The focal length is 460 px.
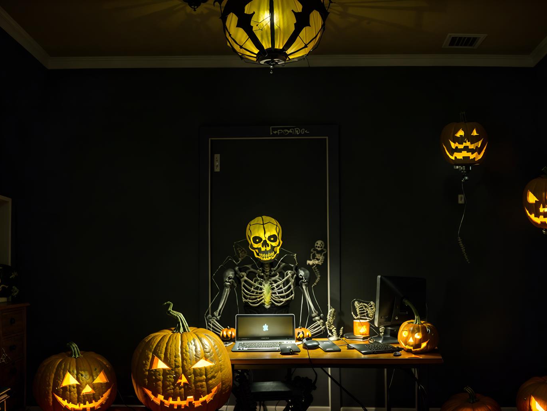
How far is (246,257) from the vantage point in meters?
3.74

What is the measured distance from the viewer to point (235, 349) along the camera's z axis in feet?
9.78

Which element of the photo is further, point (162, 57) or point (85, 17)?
point (162, 57)

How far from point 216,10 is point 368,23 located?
1.08 m

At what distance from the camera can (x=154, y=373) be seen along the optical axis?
8.36 ft

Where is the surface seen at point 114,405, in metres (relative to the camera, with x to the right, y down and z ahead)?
(-1.26, 1.58, 3.65)

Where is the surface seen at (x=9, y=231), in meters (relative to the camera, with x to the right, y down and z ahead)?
(-1.78, 0.17, 3.12)

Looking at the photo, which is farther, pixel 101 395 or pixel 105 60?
pixel 105 60

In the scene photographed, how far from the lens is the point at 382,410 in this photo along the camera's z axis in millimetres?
3611

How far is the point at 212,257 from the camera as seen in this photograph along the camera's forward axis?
148 inches

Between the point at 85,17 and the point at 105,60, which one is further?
the point at 105,60

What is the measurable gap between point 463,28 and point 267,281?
92.7 inches

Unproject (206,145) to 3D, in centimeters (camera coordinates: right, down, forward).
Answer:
(-55, -49, 379)

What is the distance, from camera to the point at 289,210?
12.3 ft

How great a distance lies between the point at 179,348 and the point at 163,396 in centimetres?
27

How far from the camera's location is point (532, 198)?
3.20 metres

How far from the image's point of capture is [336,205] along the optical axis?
3.71 meters

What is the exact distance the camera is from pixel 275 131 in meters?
3.77

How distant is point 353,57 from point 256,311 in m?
2.20

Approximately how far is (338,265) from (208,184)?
1.24 meters

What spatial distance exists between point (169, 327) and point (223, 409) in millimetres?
772
